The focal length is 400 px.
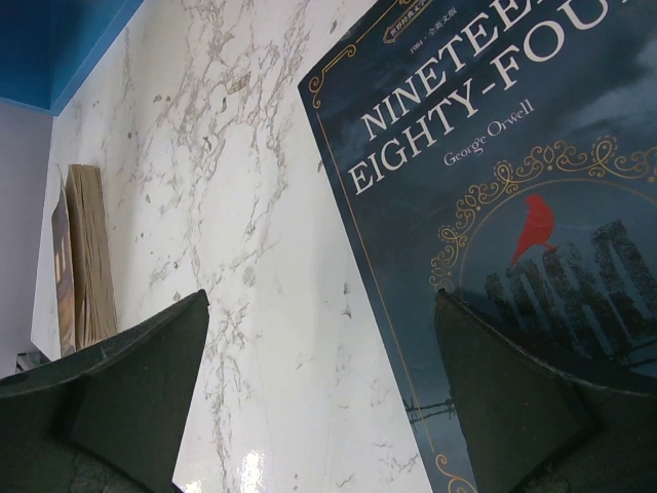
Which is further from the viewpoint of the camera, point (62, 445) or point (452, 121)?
point (452, 121)

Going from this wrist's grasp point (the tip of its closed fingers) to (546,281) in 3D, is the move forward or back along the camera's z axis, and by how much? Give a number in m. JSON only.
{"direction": "back", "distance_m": 0.019}

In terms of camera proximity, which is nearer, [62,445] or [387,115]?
[62,445]

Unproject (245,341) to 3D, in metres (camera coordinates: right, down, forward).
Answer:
(-0.052, 0.060, 0.257)

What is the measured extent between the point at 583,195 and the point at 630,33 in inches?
1.86

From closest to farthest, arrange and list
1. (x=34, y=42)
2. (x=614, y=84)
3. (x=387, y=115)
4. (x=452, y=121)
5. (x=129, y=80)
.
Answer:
(x=614, y=84) < (x=452, y=121) < (x=387, y=115) < (x=129, y=80) < (x=34, y=42)

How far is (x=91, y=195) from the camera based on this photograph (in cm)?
43.5

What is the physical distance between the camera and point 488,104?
146mm

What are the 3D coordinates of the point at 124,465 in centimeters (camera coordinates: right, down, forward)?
(-4.4, 4.8, 8.8)

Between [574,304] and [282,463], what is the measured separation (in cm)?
18.0

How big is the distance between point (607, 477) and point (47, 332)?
2.107 ft

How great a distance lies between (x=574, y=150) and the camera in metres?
0.126

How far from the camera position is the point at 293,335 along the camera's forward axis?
0.752ft

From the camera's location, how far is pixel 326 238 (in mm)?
217

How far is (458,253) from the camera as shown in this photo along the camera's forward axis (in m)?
0.152

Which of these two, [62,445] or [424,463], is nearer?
[62,445]

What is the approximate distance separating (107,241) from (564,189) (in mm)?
426

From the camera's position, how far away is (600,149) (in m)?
0.121

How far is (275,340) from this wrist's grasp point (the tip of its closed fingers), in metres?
0.100

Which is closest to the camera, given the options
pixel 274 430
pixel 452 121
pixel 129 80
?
pixel 452 121

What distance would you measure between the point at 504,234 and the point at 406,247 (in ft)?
0.132

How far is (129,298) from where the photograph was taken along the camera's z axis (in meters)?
0.375

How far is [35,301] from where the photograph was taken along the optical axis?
1.938ft

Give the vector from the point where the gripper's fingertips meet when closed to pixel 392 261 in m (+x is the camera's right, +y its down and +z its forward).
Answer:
(0.030, -0.015, 0.022)

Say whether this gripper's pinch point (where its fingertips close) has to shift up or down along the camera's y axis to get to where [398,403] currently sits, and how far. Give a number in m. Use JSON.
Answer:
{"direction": "down", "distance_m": 0.050}

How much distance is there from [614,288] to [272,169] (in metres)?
0.189

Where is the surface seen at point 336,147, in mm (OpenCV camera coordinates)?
(5, -49, 195)
